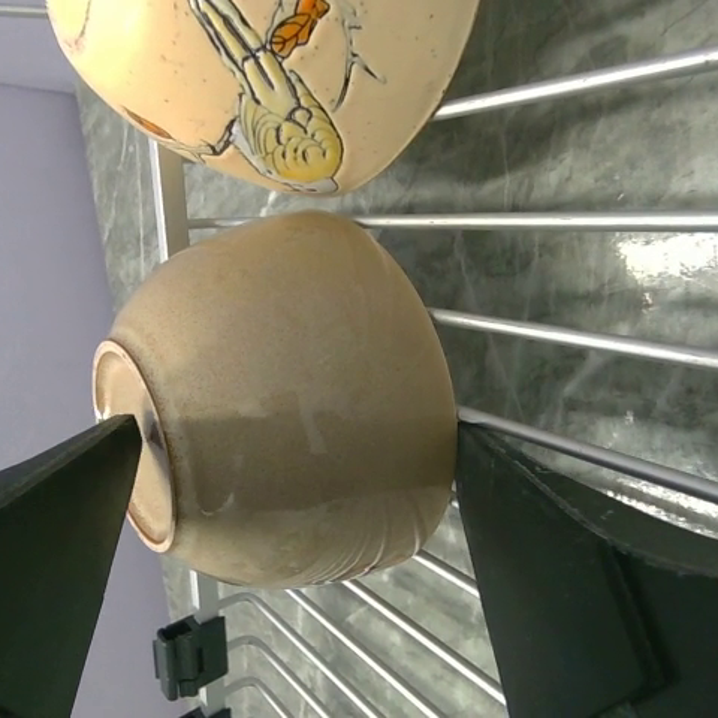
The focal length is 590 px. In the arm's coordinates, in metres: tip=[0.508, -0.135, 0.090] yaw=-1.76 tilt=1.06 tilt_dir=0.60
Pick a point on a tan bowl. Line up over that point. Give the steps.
Tan bowl: pixel (290, 404)
Going straight down, the gripper lands at: (294, 432)
Offset right in the picture ≈ 0.018 m
Offset up in the picture ≈ 0.014 m
Picture right, in the arm's axes = (cos(yaw), sin(yaw)) = (cos(-1.76), sin(-1.76)) = (-0.188, -0.982)
Picture up, in the arm's axes = (-sin(yaw), cos(yaw)) = (0.982, -0.188)
Move = offset right × picture right + offset up × picture up = 0.018 × (-0.188, -0.982) + 0.014 × (0.982, -0.188) = (0.010, -0.020) m
New position = tip + move = (0.508, -0.135) + (0.010, -0.020) = (0.518, -0.155) m
Length of the move = √(0.010² + (-0.020)²) = 0.022 m
Lined up already (within 0.02 m)? 0.022 ≥ 0.02, so no
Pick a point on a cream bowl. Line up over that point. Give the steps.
Cream bowl: pixel (259, 75)
Going straight down, the gripper lands at: (294, 432)
Offset right in the picture ≈ 0.007 m (measured in the arm's xy plane; from this camera angle, the point appears left of the landing spot)
Offset up in the picture ≈ 0.081 m
Picture right, in the arm's axes = (cos(yaw), sin(yaw)) = (cos(-1.76), sin(-1.76)) = (-0.188, -0.982)
Picture up, in the arm's axes = (-sin(yaw), cos(yaw)) = (0.982, -0.188)
Move = offset right × picture right + offset up × picture up = 0.007 × (-0.188, -0.982) + 0.081 × (0.982, -0.188) = (0.078, -0.022) m
New position = tip + move = (0.508, -0.135) + (0.078, -0.022) = (0.586, -0.157) m
Length of the move = √(0.078² + (-0.022)²) = 0.081 m
Lined up already (within 0.02 m)? 0.081 ≥ 0.02, so no
